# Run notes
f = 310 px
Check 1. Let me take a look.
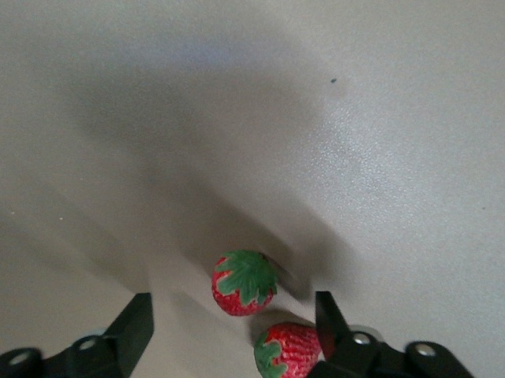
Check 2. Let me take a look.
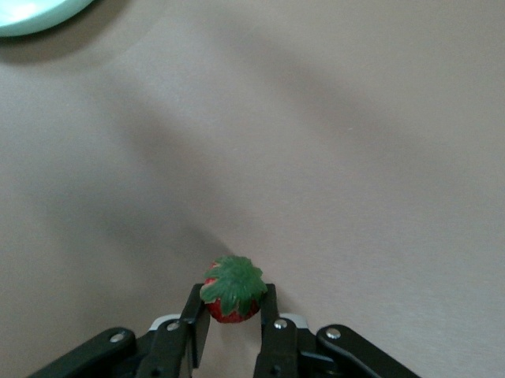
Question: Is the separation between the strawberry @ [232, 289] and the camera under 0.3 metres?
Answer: Yes.

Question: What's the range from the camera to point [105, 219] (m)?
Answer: 0.213 metres.

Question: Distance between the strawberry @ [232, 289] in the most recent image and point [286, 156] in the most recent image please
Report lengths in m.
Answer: 0.105 metres.

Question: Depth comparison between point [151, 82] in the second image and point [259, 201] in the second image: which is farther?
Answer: Point [151, 82] in the second image.

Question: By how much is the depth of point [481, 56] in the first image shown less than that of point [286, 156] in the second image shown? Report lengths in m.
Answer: 0.083 metres.

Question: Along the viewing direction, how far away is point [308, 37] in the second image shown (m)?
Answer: 0.237 metres.

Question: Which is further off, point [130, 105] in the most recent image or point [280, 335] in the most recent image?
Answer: Point [130, 105] in the most recent image.

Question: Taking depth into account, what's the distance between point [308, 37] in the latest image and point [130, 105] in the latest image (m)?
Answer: 0.150 metres.

